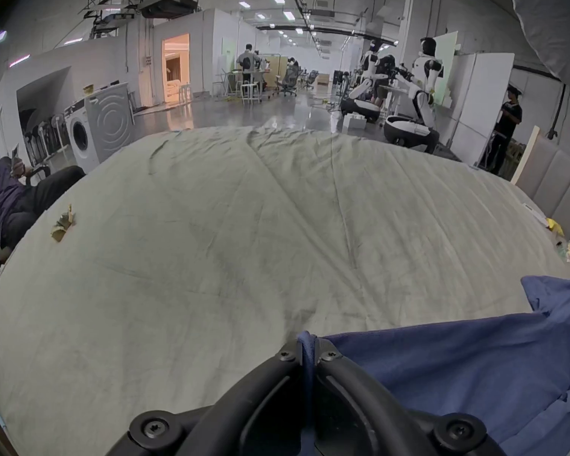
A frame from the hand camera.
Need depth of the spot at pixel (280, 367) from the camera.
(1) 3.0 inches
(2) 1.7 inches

1

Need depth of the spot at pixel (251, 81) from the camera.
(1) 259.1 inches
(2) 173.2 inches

2

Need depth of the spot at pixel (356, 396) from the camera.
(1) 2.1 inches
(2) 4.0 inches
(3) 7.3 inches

1

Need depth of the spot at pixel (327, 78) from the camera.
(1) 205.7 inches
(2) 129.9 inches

1

